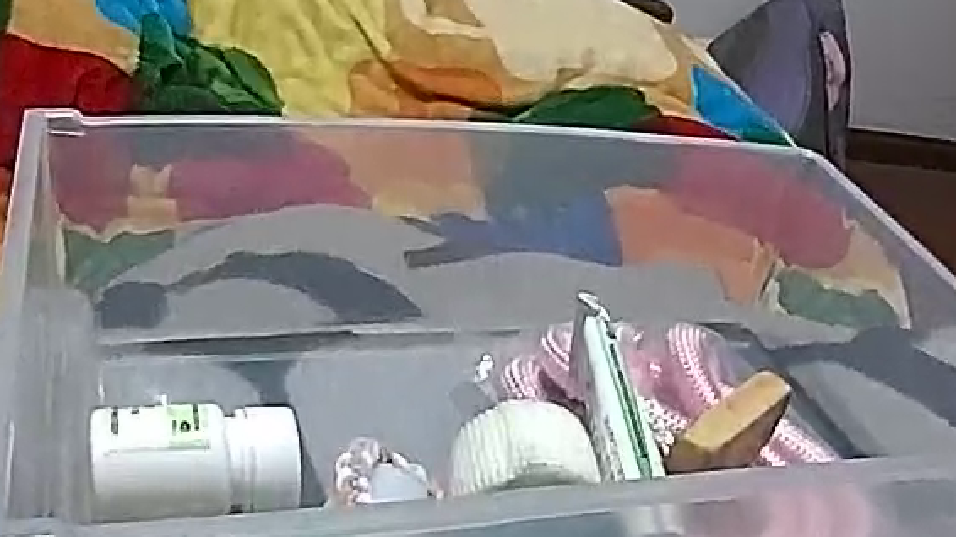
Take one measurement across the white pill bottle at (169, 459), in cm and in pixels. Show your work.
Real size ≈ 4.9 cm
Endpoints: (91, 464), (303, 453)
Size in pixels = √((303 − 91)² + (464 − 453)²) = 212 px
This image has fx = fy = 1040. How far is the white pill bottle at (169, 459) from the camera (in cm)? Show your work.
Depth = focal length × real size ÷ size in pixels = 1040 × 4.9 ÷ 212 = 24.0 cm
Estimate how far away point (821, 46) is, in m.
1.64
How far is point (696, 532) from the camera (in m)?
0.19
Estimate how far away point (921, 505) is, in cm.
20.9
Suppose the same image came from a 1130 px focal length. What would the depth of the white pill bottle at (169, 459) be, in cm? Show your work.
Depth = focal length × real size ÷ size in pixels = 1130 × 4.9 ÷ 212 = 26.1 cm
